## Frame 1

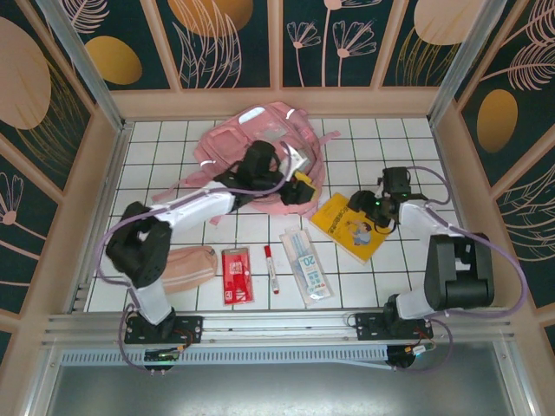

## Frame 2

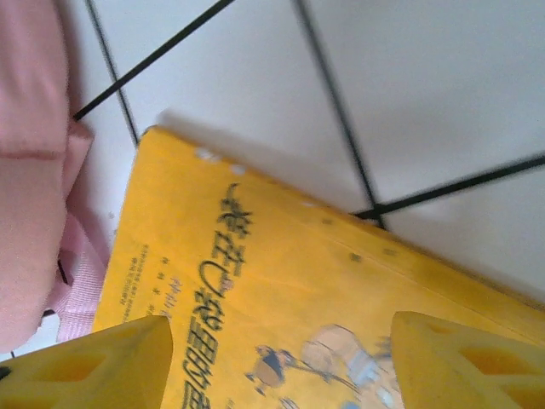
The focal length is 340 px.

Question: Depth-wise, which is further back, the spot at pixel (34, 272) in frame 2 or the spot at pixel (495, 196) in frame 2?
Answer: The spot at pixel (34, 272) in frame 2

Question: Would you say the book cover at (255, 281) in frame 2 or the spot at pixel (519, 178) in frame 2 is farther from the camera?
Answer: The book cover at (255, 281) in frame 2

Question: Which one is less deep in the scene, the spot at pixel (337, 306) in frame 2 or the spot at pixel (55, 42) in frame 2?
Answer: The spot at pixel (337, 306) in frame 2

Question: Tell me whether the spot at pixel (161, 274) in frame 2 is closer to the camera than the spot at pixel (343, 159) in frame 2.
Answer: No

